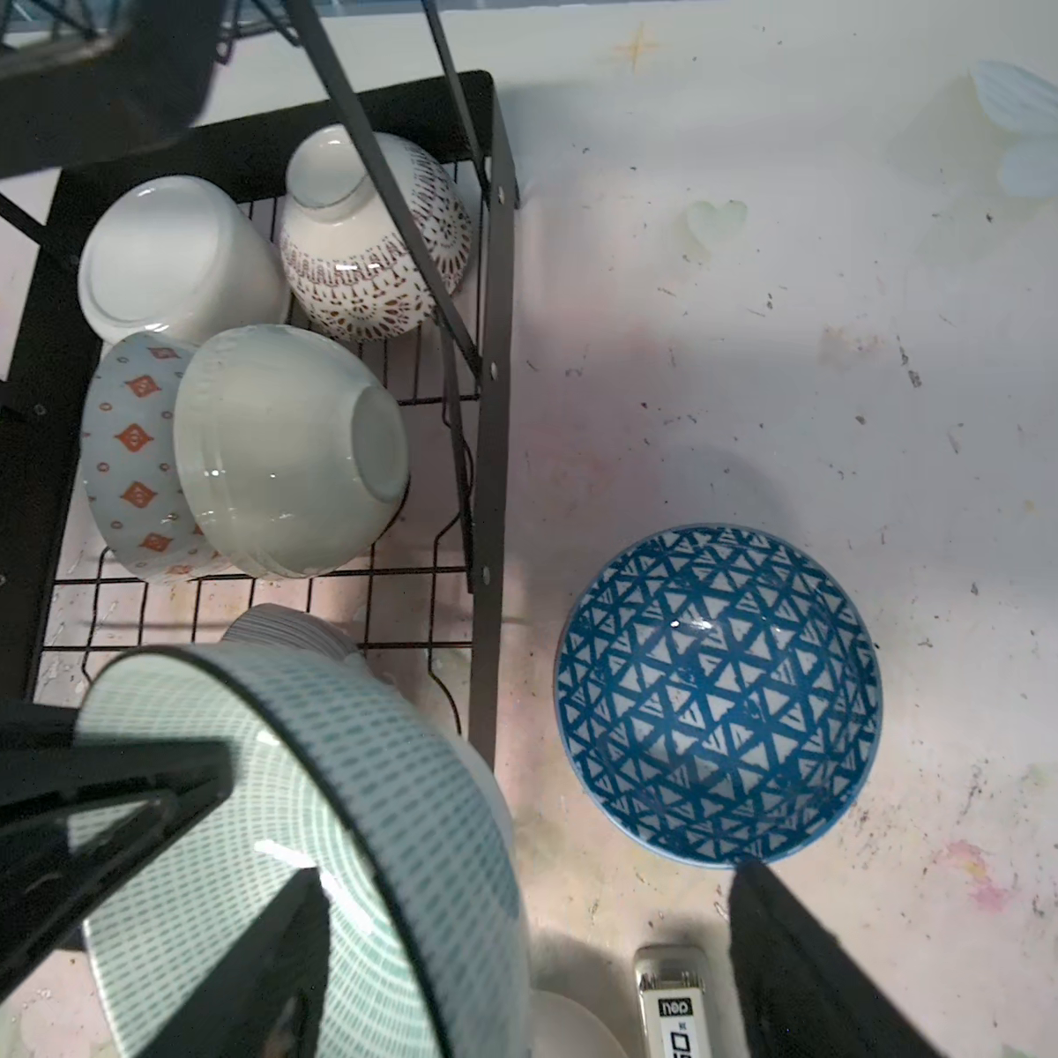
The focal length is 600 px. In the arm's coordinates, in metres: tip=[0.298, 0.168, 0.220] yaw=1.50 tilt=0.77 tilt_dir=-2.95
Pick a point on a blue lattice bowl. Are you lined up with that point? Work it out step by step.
Blue lattice bowl: at (722, 697)
Going straight down, the gripper lands at: (513, 895)
Error right in the image ~ 0.050 m
Error up in the image ~ 0.037 m
Image right, in the arm's axes = (cos(yaw), sin(yaw)) = (cos(1.50), sin(1.50)) = (0.071, 0.997)
Image up, in the arm's axes = (-sin(yaw), cos(yaw)) = (-0.997, 0.071)
Move = error right * image right + error up * image up = 0.050 * (0.071, 0.997) + 0.037 * (-0.997, 0.071) = (-0.033, 0.052) m
Goal = tip + move = (0.298, 0.168) + (-0.033, 0.052) = (0.265, 0.220) m
Distance to move = sqrt((-0.033)**2 + 0.052**2) = 0.062 m
Lined up (within 0.02 m)? 0.062 >= 0.02, so no
